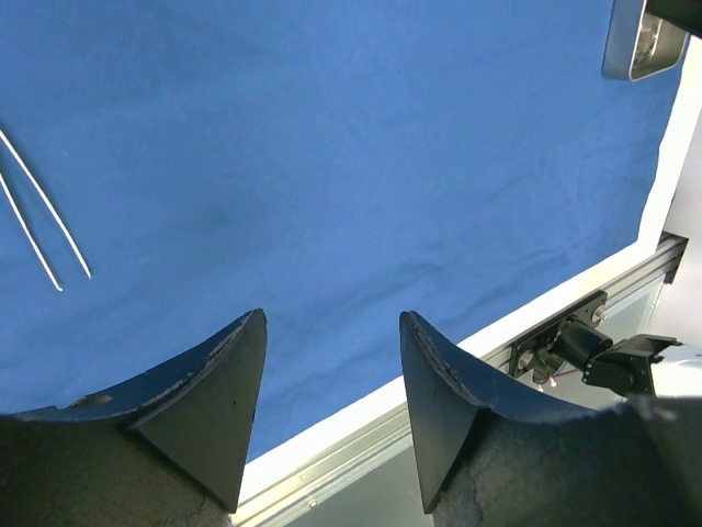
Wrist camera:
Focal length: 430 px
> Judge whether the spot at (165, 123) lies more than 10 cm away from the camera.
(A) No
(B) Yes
(B) Yes
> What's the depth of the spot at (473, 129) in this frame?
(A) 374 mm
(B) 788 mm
(A) 374 mm
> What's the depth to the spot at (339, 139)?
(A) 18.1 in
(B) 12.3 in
(B) 12.3 in
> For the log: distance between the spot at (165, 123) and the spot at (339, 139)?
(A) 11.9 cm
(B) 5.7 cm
(A) 11.9 cm
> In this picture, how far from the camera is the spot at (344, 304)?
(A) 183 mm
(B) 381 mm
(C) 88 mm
(B) 381 mm
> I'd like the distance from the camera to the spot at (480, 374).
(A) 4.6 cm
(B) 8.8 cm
(B) 8.8 cm
